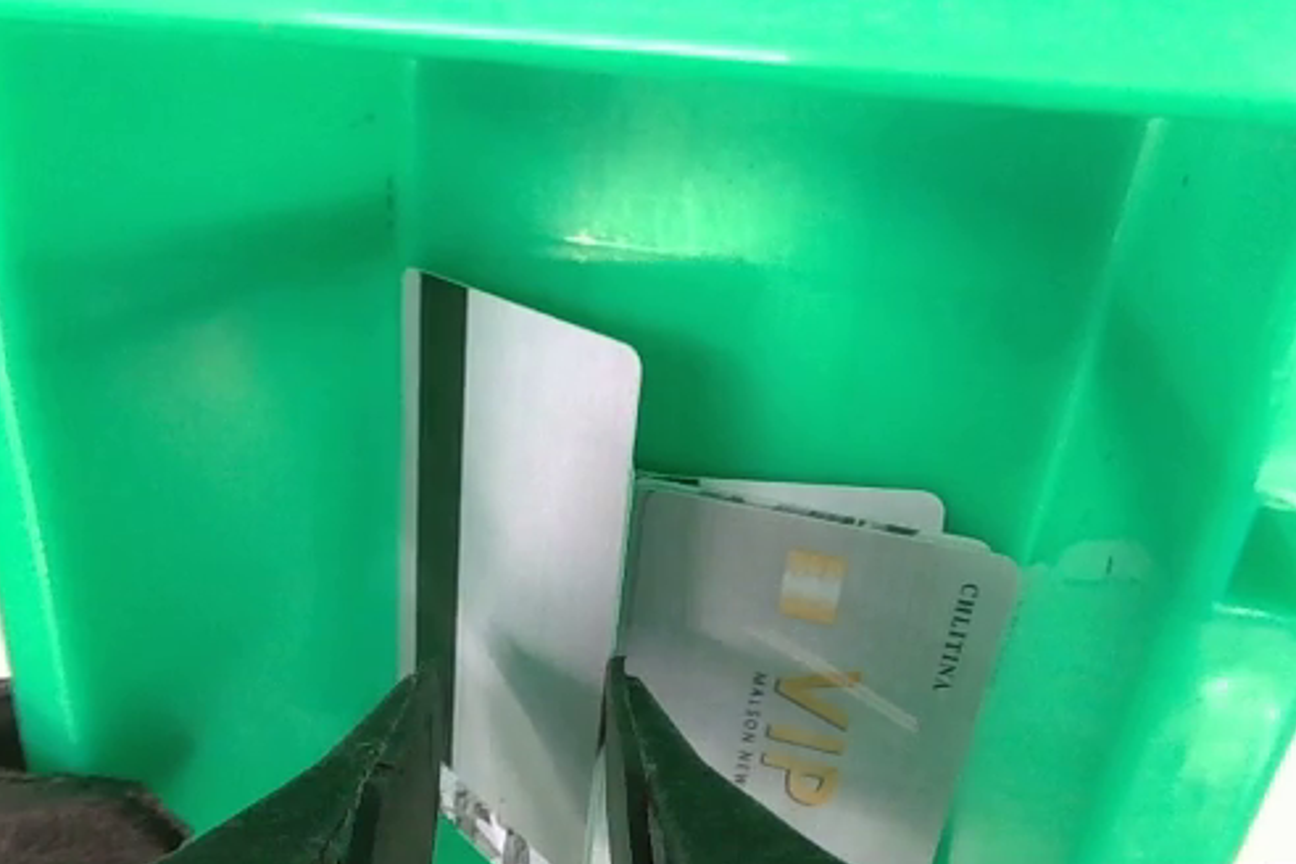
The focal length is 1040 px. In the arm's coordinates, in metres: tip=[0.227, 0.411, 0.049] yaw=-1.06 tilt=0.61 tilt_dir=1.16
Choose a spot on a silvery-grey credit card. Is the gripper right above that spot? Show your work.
Silvery-grey credit card: at (820, 654)
Going straight down, the gripper lands at: (537, 675)
Offset right in the picture ~ 0.039 m
Offset up in the picture ~ 0.001 m
Picture right, in the arm's axes = (cos(yaw), sin(yaw)) = (cos(-1.06), sin(-1.06)) = (0.489, -0.872)
Picture up, in the arm's axes = (-sin(yaw), cos(yaw)) = (0.872, 0.489)
Move = offset right * picture right + offset up * picture up = 0.039 * (0.489, -0.872) + 0.001 * (0.872, 0.489) = (0.020, -0.034) m
Target = tip + move = (0.227, 0.411) + (0.020, -0.034) = (0.247, 0.377) m
Length of the move = sqrt(0.020**2 + (-0.034)**2) = 0.039 m
Lined up (within 0.02 m)? 0.039 >= 0.02, so no
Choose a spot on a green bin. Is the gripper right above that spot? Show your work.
Green bin: at (1007, 225)
Going straight down, the gripper lands at: (537, 675)
Offset right in the picture ~ 0.056 m
Offset up in the picture ~ 0.065 m
Picture right, in the arm's axes = (cos(yaw), sin(yaw)) = (cos(-1.06), sin(-1.06)) = (0.489, -0.872)
Picture up, in the arm's axes = (-sin(yaw), cos(yaw)) = (0.872, 0.489)
Move = offset right * picture right + offset up * picture up = 0.056 * (0.489, -0.872) + 0.065 * (0.872, 0.489) = (0.084, -0.017) m
Target = tip + move = (0.227, 0.411) + (0.084, -0.017) = (0.311, 0.394) m
Length of the move = sqrt(0.084**2 + (-0.017)**2) = 0.086 m
Lined up (within 0.02 m)? 0.086 >= 0.02, so no
